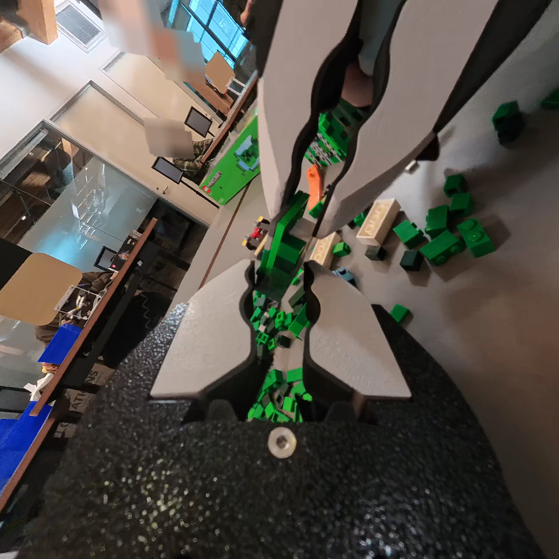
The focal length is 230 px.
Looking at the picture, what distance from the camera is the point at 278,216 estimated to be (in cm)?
9.9

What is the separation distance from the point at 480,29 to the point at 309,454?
130mm

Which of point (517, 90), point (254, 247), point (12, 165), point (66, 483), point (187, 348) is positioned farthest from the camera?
point (12, 165)

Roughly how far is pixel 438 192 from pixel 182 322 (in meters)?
0.168

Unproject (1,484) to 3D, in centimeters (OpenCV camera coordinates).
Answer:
(-136.8, 100.7, 115.3)

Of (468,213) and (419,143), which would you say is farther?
(468,213)

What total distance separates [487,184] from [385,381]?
0.133 meters

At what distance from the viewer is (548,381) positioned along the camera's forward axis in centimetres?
8.1

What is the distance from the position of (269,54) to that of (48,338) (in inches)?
93.52

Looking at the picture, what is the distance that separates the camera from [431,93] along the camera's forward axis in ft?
0.262

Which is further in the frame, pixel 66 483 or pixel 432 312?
pixel 432 312

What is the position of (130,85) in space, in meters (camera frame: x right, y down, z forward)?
(-2.355, -3.062, 3.701)

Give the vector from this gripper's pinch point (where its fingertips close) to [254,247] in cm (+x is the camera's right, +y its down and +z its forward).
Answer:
(-3.5, -3.5, 18.4)

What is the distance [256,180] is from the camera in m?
0.505

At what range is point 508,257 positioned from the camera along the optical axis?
106 millimetres

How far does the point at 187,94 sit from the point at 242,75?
115.8cm

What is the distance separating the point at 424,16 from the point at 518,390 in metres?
0.132

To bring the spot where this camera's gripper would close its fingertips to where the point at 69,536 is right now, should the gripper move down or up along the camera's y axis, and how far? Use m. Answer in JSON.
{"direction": "down", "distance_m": 0.051}

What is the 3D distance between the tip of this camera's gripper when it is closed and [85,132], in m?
4.628

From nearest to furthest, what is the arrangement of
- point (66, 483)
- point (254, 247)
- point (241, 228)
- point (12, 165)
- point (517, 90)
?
point (66, 483) → point (517, 90) → point (254, 247) → point (241, 228) → point (12, 165)

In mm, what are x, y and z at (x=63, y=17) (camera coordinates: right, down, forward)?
(-2974, -3602, 3222)

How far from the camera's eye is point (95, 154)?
10.621 feet

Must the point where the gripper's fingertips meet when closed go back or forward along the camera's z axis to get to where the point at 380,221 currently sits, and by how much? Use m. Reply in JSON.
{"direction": "forward", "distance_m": 0.019}

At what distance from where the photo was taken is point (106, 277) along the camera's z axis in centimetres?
183.1

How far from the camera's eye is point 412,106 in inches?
3.22

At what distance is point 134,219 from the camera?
354.6 centimetres

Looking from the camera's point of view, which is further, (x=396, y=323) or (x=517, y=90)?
(x=517, y=90)
